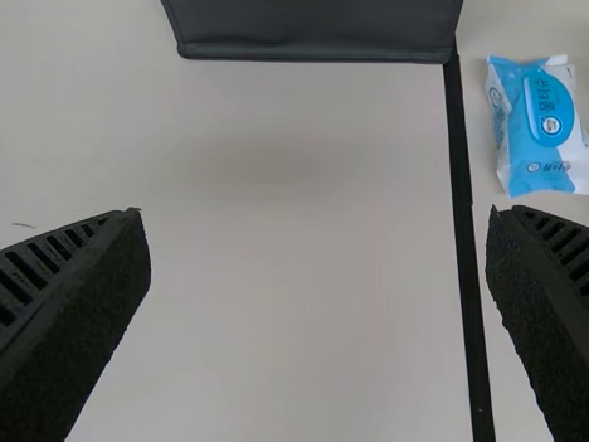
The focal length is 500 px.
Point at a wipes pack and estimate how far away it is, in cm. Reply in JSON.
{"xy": [546, 153], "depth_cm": 43.9}
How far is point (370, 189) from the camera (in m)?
0.478
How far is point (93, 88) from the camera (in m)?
0.522
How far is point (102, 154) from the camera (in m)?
0.490
